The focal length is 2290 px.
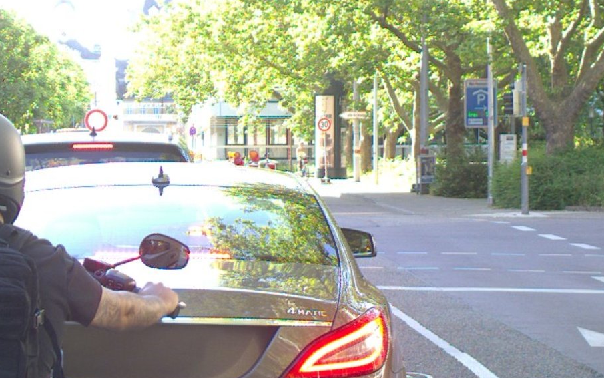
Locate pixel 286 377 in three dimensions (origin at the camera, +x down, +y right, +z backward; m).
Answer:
(0.65, -0.05, -7.96)

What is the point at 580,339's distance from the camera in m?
18.7

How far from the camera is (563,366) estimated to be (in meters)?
16.2

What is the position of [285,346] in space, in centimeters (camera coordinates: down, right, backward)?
(54, -6, -798)

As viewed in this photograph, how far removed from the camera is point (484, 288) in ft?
81.9

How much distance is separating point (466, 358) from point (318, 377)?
341 inches

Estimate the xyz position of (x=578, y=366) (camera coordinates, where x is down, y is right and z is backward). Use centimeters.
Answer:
(124, 194, -1623)

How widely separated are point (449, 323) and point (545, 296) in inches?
163

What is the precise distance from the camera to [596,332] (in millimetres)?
19333

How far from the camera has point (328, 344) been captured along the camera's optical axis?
317 inches

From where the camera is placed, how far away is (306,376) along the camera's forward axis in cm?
765

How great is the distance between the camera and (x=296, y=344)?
26.3 ft

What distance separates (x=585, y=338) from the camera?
737 inches

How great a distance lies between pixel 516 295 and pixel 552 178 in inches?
1268

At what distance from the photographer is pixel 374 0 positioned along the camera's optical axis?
73.5 meters
